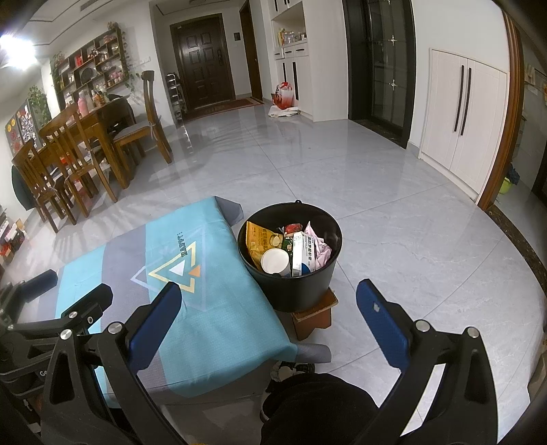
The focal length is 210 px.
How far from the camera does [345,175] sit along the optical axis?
4.063 ft

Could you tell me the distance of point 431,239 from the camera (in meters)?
0.788

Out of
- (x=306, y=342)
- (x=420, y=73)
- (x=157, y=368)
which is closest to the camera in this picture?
(x=157, y=368)

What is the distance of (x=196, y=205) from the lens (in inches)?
24.14

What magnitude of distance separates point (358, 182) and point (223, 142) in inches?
52.80

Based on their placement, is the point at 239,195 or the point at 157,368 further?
the point at 239,195

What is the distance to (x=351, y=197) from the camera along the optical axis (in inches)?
42.28

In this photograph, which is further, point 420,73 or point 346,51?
point 346,51

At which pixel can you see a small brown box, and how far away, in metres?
(315, 317), 0.507 metres

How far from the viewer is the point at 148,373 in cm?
26.7

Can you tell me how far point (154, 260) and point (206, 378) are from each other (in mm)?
322

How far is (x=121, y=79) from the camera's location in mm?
1844

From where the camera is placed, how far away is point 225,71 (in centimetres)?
347.4

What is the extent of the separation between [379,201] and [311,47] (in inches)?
67.52

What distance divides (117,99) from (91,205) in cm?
100.2

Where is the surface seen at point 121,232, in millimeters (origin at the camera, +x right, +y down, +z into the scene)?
(-949, 56, 1085)

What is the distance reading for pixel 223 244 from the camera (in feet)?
1.610

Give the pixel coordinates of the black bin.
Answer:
[290,253]

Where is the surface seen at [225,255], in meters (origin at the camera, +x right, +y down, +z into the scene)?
(-0.105, 0.073, 0.465)
